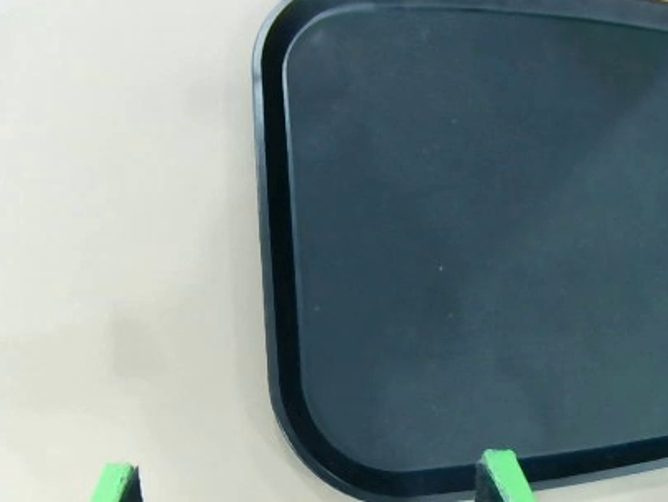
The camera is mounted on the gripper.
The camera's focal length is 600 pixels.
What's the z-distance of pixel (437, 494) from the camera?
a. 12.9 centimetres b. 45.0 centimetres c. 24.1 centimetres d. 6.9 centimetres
c.

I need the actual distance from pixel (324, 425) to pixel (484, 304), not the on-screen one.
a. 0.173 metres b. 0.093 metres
b.

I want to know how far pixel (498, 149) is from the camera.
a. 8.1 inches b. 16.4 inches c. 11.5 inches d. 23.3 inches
c.

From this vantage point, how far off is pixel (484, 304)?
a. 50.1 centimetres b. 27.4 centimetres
b.

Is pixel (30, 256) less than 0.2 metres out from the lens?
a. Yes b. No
b.

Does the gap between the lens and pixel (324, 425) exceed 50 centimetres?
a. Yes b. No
b.

